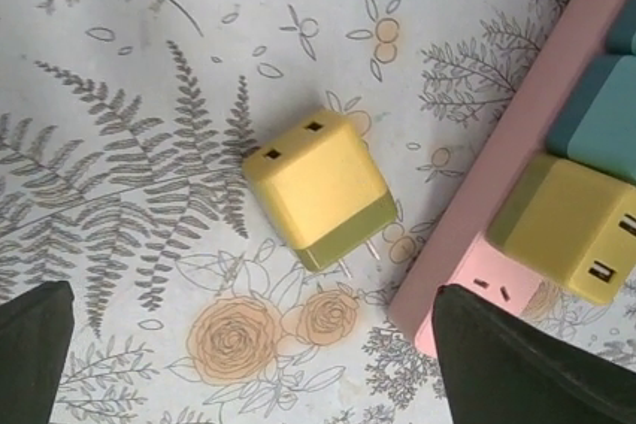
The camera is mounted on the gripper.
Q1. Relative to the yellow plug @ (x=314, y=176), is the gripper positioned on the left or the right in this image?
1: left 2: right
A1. 1

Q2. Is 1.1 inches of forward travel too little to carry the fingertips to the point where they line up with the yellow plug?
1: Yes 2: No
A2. 1

